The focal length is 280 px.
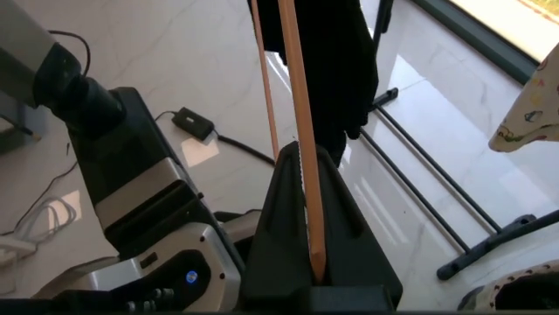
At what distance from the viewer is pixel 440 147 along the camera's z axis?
1.30 m

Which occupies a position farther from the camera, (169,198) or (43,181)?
(43,181)

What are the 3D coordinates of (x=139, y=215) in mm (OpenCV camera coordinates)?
(-225, 93, 454)

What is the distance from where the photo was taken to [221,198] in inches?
52.22

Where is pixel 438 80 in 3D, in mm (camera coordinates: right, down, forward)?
(823, -395, 1428)

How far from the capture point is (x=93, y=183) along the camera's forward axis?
0.49 m

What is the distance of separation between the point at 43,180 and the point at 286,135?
1.39 m

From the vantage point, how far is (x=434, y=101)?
139.6cm

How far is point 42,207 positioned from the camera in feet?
4.81

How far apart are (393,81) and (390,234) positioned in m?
0.81

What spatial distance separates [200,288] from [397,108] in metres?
1.34

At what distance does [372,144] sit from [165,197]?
45.47 inches

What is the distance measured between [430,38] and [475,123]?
56.6 cm

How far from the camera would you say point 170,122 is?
161.6 centimetres

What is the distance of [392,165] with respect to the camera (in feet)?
4.35

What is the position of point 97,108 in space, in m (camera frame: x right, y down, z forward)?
(-0.316, -0.086, 0.489)

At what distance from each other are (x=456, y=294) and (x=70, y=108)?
1320 mm

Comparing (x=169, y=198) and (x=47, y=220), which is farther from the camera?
(x=47, y=220)

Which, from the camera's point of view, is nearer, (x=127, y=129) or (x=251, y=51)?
(x=127, y=129)

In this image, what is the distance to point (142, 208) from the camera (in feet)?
1.50

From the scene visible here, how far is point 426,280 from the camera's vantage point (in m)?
1.10
